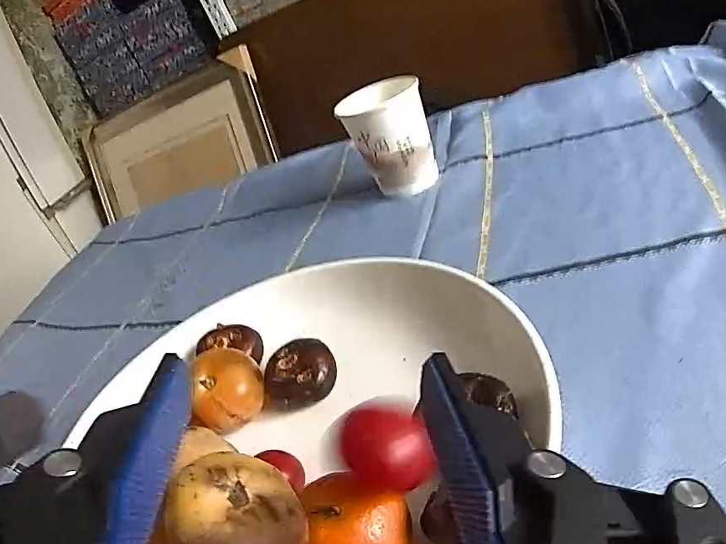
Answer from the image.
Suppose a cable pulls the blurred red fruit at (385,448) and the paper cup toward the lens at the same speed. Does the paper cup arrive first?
No
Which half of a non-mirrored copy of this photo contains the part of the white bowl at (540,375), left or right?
Right
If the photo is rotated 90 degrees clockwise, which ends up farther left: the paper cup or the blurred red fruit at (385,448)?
The blurred red fruit
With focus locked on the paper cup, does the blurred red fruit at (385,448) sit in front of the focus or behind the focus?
In front of the focus
